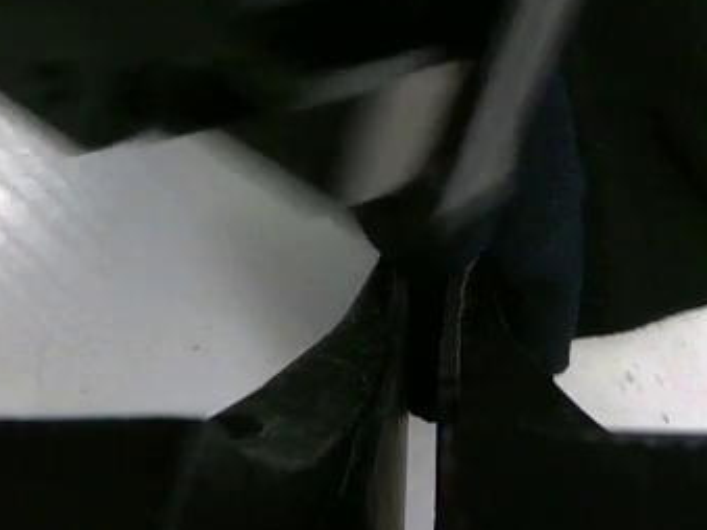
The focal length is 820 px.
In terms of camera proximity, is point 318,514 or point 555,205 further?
point 555,205

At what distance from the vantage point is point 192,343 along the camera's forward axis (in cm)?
15.8

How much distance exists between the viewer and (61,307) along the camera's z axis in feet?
0.503

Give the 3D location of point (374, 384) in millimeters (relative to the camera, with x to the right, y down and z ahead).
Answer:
(2, 12, 89)

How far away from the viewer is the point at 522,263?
0.133 meters

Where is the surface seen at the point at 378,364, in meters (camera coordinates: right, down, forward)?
(0.003, 0.011, 0.095)

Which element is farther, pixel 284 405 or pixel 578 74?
pixel 578 74

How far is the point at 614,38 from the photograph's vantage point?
0.492 ft

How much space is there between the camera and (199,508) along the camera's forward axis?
0.037 meters

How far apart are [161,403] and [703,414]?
0.112m

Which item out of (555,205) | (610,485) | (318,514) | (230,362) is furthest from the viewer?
(230,362)

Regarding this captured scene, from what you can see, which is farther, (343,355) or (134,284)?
(134,284)

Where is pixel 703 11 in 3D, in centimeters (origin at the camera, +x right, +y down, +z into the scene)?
(6.9, -5.0, 15.1)

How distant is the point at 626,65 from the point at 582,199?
2.9cm

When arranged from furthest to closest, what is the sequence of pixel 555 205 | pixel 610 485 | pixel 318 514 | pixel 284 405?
pixel 555 205
pixel 284 405
pixel 318 514
pixel 610 485

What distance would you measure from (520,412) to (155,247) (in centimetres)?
9.2

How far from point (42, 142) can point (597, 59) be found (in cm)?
10.1

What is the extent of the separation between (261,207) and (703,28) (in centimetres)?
9.3

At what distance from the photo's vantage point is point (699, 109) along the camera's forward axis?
153 millimetres

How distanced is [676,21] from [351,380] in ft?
0.348

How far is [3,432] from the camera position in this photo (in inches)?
1.46

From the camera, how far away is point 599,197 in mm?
152

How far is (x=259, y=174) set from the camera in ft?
0.503
